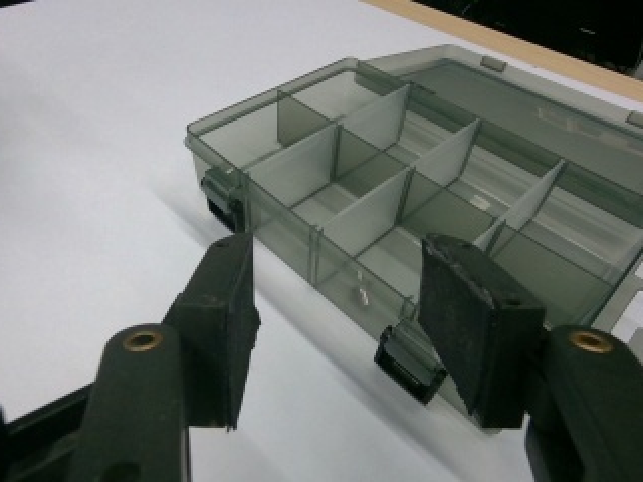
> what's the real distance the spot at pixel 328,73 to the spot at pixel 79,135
168 millimeters
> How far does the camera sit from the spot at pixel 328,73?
277 millimeters
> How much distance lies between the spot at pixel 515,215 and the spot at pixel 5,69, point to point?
380 millimeters
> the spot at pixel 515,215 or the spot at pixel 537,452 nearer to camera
the spot at pixel 537,452
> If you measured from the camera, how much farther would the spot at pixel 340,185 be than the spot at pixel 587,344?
190 millimeters
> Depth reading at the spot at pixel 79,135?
278 millimeters
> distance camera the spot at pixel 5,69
329 millimeters
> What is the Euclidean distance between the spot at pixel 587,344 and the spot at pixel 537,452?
18 millimeters
